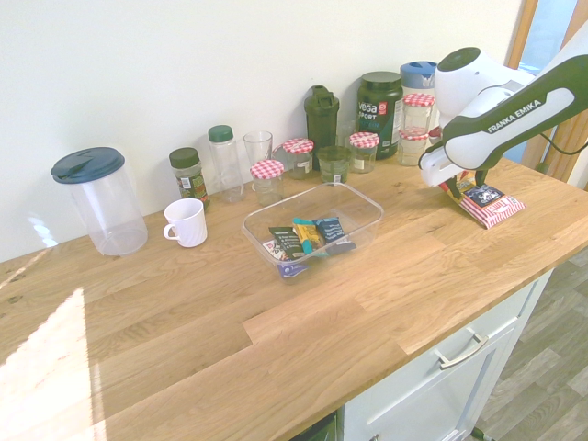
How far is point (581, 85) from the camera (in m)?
0.394
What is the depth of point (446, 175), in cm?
75.9
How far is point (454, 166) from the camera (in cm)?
74.7
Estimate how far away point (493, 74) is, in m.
0.565
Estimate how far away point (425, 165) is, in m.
0.734
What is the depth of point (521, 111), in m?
0.457
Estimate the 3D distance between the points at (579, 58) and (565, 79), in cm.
2.2
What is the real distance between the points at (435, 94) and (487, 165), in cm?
17.2
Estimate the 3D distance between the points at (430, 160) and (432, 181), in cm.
5.3
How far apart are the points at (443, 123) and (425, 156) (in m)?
0.071
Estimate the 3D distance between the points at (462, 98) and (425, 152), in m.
0.130
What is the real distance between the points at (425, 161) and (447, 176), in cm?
7.0
